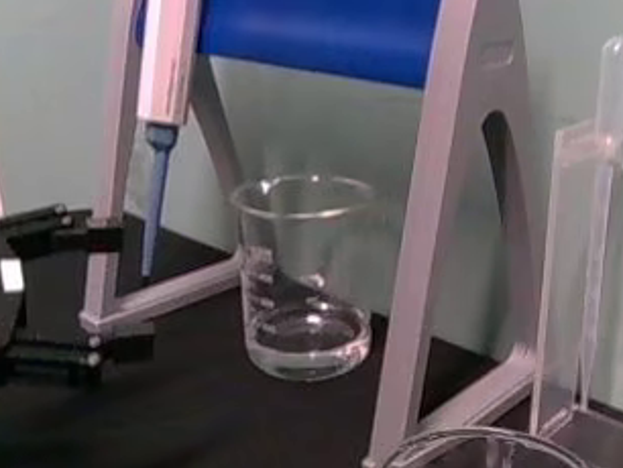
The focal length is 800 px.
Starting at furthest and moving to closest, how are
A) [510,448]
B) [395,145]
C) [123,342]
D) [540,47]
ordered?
[395,145]
[540,47]
[123,342]
[510,448]

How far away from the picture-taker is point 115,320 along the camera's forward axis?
0.607 m

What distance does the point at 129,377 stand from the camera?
549 millimetres

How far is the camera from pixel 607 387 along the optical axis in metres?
0.478

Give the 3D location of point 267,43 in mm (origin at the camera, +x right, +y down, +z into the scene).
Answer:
(-23, -110, 484)

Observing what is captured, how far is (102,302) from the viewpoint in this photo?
60.1 cm

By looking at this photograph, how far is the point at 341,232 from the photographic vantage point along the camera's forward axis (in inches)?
19.82

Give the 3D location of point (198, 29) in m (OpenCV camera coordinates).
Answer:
(-0.067, -0.126, 0.520)

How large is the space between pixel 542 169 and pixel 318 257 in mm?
149

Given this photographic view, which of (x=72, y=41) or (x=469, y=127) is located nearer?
(x=469, y=127)

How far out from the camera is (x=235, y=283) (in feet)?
2.235

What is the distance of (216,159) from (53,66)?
34.0 cm

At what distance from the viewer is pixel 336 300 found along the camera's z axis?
1.748 ft

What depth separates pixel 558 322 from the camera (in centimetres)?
42.9

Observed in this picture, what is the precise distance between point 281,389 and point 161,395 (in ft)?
0.246

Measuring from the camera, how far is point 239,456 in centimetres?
45.7

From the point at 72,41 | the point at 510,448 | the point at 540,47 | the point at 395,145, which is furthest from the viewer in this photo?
the point at 72,41

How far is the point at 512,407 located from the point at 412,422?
9.7 centimetres

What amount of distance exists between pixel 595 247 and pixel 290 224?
0.182 meters

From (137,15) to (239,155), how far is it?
195mm

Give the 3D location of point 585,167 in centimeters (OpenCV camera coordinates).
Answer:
(13.9, -3.4, 39.4)

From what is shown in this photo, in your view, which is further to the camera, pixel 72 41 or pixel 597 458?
pixel 72 41

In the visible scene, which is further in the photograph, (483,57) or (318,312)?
(318,312)
